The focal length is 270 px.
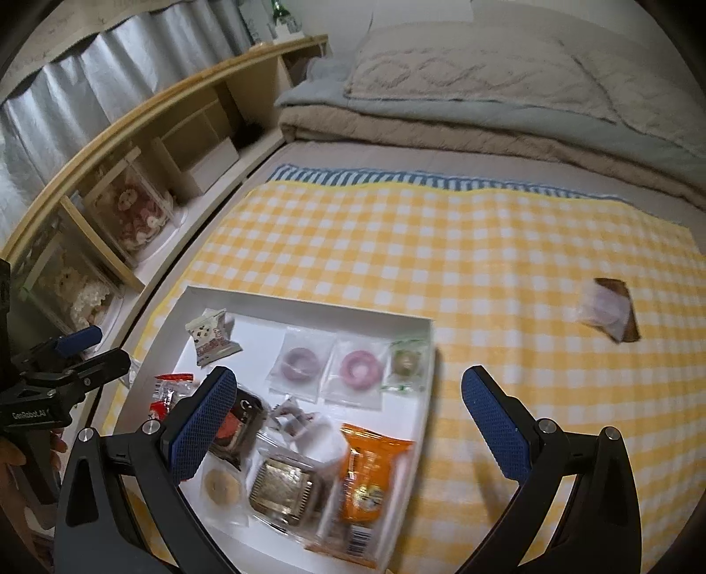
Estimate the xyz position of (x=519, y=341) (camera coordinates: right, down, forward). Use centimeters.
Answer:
(17.9, 5.3, 23.9)

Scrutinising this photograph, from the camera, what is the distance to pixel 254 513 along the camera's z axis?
183mm

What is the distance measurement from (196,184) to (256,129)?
1.264 feet

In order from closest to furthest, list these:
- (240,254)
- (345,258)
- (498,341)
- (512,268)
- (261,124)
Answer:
1. (498,341)
2. (512,268)
3. (345,258)
4. (240,254)
5. (261,124)

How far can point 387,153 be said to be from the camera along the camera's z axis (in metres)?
0.552

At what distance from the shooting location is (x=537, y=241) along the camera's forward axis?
11.64 inches

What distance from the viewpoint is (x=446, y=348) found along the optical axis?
0.865ft

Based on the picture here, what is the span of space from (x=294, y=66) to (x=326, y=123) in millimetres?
381

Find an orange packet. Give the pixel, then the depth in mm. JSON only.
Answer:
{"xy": [371, 481], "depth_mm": 174}

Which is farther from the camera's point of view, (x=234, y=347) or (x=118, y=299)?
(x=118, y=299)

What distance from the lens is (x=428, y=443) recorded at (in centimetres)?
20.9

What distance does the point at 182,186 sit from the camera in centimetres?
55.6

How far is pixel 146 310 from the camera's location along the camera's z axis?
16.03 inches

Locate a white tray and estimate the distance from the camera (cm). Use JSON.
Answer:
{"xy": [253, 335], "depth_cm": 31.6}

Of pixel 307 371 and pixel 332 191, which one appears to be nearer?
pixel 307 371

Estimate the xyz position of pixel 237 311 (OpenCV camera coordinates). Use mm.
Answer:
(-141, 28, 333)

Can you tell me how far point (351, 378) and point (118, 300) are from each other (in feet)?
1.649

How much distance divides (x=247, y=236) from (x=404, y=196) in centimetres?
26.4

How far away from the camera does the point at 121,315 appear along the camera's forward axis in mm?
390
